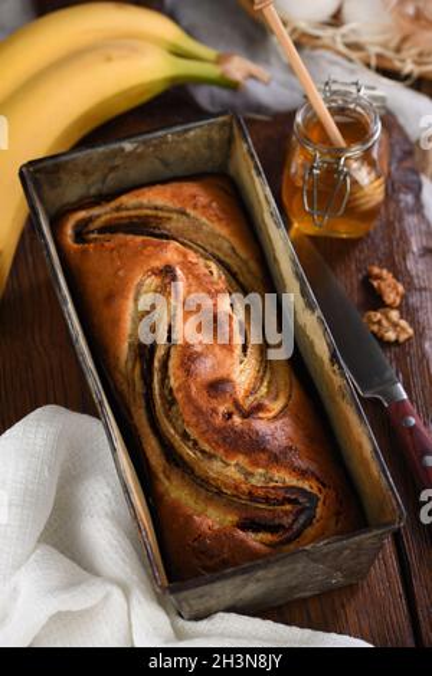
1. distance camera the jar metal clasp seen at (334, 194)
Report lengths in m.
0.90
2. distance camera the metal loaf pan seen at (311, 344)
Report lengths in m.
0.82
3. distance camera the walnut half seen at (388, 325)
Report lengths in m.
0.89
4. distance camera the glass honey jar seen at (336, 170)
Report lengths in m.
0.89
